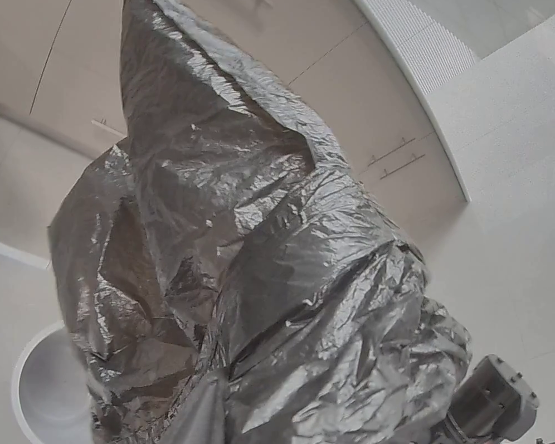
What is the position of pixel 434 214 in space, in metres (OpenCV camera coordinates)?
(0.595, -0.030, 1.045)

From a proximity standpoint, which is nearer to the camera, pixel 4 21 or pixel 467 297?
pixel 4 21

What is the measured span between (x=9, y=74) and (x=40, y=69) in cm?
8.8

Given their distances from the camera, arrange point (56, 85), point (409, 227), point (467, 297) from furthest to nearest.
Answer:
point (409, 227), point (467, 297), point (56, 85)

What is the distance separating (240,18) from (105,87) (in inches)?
12.89

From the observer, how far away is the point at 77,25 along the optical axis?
0.397 m

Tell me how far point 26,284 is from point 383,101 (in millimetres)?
922

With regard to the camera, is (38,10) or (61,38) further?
(61,38)

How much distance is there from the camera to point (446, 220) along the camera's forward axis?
100.6cm

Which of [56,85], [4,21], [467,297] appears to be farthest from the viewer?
[467,297]

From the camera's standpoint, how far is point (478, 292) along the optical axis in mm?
850

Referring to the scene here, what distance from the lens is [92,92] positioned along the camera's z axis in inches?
20.67

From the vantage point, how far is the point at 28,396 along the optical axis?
386 mm

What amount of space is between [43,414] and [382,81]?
1.016 metres

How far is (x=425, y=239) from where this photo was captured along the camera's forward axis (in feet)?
3.406

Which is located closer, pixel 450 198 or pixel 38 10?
pixel 38 10

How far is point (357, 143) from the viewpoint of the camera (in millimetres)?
742

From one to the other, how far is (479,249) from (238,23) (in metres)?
0.979

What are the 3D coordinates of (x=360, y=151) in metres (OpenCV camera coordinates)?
(0.227, -0.189, 0.767)

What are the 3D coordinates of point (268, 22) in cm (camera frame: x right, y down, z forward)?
(-0.4, -36.5, 46.8)

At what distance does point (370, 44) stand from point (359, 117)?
0.603 ft

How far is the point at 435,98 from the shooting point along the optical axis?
3.903 ft

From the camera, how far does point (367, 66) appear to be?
0.557 meters
